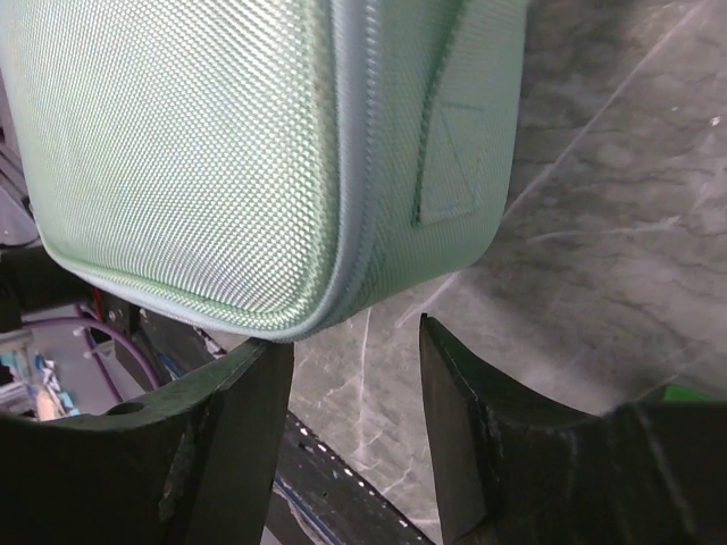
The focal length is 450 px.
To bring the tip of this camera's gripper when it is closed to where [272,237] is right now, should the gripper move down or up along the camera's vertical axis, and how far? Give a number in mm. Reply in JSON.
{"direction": "up", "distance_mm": 25}

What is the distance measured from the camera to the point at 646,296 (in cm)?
14.1

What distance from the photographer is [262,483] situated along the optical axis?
0.108m

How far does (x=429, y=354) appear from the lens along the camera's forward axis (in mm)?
122

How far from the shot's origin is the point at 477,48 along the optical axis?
0.352 feet

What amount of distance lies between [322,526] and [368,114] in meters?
0.288

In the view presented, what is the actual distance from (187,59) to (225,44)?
0.012 m

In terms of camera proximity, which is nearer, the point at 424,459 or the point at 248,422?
the point at 248,422

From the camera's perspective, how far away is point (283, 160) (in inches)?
3.51

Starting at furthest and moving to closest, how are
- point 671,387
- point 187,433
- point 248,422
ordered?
point 671,387 > point 248,422 > point 187,433

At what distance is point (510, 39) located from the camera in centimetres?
12.1

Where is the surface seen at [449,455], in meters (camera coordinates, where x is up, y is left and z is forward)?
(-0.038, -0.016, 0.091)

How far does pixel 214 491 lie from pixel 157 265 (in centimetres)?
6.8

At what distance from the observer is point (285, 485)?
30.8 cm

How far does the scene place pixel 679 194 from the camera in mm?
129

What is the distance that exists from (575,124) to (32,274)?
1.465 ft

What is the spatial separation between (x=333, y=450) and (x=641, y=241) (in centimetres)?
20.4

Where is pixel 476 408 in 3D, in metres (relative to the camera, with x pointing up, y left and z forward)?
(-0.023, -0.017, 0.075)

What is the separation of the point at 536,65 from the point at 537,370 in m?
0.109

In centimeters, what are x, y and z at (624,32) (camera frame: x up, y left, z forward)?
(6.9, -7.3, 12.8)

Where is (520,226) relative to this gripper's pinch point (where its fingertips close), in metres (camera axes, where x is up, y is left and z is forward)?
(0.034, -0.059, 0.013)

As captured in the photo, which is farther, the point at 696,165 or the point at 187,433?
the point at 696,165

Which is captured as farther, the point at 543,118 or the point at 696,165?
the point at 543,118

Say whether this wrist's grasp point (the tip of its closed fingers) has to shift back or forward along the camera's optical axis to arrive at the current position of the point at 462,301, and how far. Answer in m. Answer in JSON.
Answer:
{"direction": "forward", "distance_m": 0.036}

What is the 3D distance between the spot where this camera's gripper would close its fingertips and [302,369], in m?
0.130

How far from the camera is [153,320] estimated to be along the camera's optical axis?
386 mm

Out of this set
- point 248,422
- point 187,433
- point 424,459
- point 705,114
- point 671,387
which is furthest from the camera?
point 424,459
